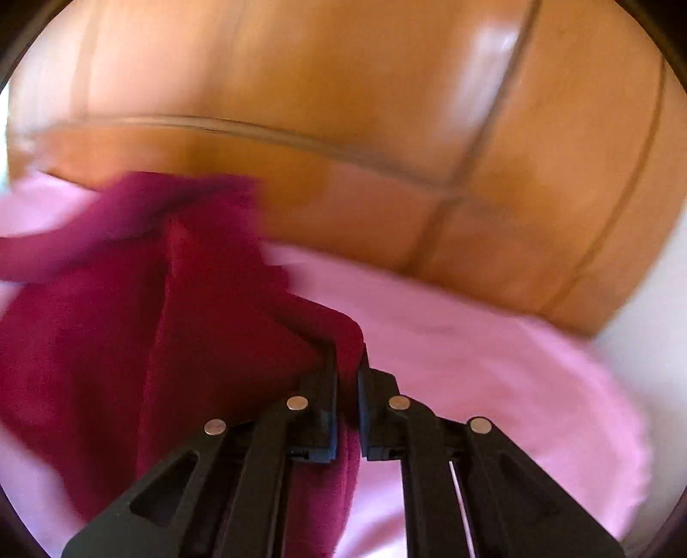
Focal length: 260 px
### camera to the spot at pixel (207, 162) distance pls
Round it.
14 in

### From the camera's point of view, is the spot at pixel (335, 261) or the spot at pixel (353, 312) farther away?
The spot at pixel (335, 261)

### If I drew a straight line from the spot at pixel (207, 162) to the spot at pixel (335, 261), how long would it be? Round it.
11 in

